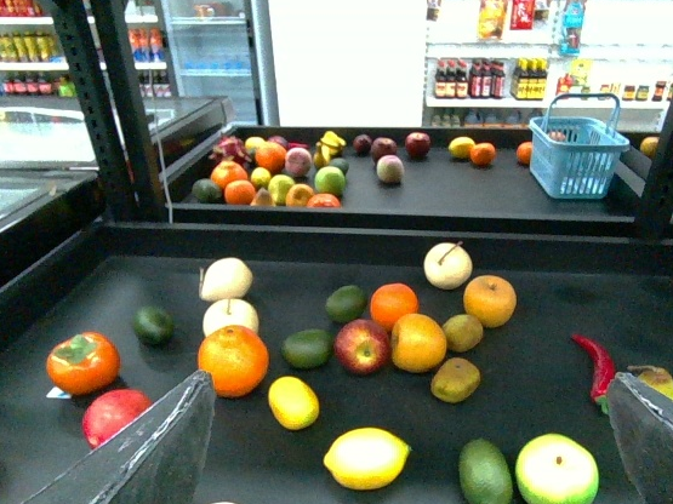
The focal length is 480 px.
Which is the more faraway one, the black shelf tray at 548,336 or the smaller yellow fruit at 292,402?
The black shelf tray.
Any idea how wide the smaller yellow fruit at 292,402 is, in millimeters?
77mm.
Depth reading at the lemon at 368,458, in millimeters?
533mm.
What width must the gripper clear to close on the lemon at 368,458, in millimeters?
80mm.
Which object lies further away from the lens, the blue basket at 576,154 or the green apple at 555,476?
The blue basket.
